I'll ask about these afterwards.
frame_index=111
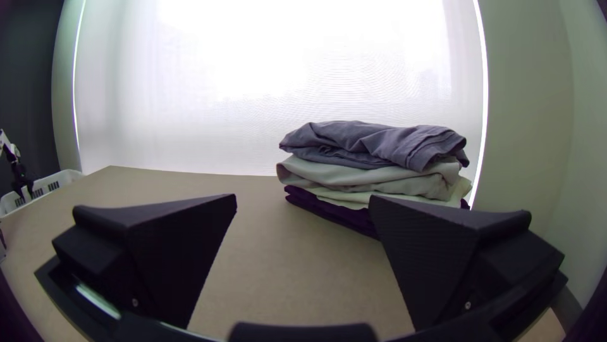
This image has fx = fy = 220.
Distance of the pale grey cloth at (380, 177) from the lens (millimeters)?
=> 274 mm.
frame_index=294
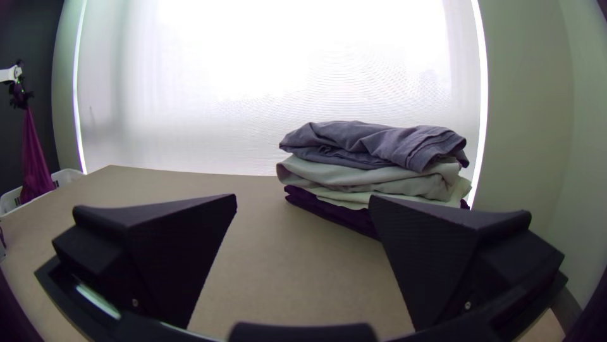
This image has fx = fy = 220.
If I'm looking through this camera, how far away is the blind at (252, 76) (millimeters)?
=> It's roughly 605 mm from the lens.
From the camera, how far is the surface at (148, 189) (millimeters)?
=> Looks like 473 mm.
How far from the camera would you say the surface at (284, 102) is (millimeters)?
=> The camera is 612 mm from the surface at (284, 102).
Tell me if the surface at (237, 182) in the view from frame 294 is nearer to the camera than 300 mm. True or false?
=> False
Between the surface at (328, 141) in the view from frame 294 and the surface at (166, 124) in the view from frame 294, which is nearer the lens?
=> It's the surface at (328, 141) in the view from frame 294.
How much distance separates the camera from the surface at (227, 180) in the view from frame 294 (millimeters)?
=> Maybe 556 mm.
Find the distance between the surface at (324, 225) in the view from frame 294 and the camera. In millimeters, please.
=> 344 mm from the camera.
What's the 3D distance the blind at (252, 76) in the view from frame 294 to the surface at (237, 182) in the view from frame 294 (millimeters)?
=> I get 307 mm.
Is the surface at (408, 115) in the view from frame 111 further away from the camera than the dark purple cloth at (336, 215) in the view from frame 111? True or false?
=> True
